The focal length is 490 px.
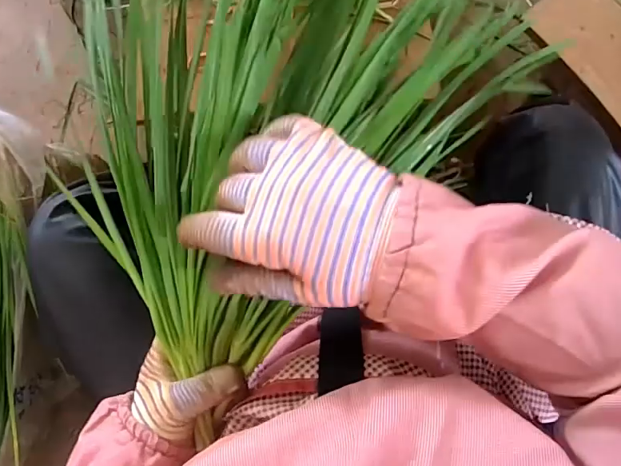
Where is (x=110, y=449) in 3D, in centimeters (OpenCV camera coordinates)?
(-14.4, 15.9, 31.4)

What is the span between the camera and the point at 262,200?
0.248 metres

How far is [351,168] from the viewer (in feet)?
0.843

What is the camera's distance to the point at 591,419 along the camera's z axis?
0.224 metres

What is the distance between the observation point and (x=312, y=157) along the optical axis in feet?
0.833

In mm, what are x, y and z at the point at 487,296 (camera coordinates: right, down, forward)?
(88, 27, 228)

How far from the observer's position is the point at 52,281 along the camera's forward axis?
433mm

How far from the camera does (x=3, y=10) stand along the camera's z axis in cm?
109.7

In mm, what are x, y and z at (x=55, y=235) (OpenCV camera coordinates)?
(-243, -3, 428)

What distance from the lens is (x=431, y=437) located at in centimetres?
22.0

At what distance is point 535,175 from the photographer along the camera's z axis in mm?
391

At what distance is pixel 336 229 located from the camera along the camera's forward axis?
0.791ft
